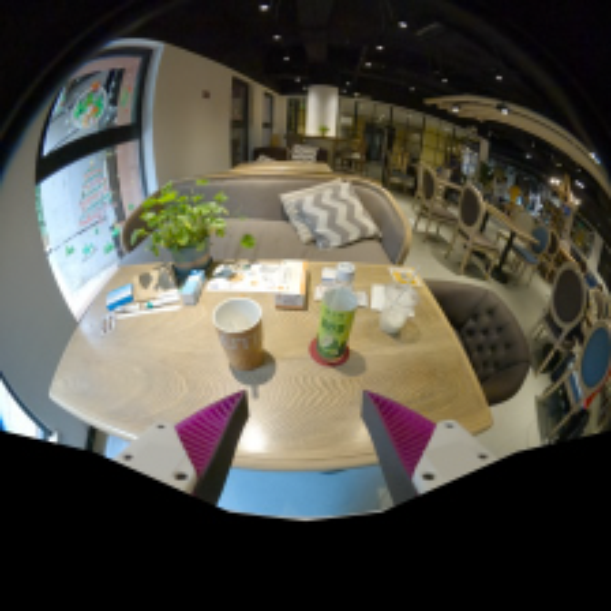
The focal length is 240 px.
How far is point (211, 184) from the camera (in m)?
1.451
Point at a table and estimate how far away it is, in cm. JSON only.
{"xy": [165, 383], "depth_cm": 41.9}
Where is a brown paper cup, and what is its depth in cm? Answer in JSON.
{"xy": [241, 334], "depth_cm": 38.5}
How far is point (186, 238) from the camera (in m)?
0.575
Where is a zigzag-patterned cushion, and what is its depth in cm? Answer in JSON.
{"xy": [331, 214], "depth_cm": 131.8}
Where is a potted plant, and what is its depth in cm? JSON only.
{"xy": [181, 225], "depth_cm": 57.3}
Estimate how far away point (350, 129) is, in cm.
473.2
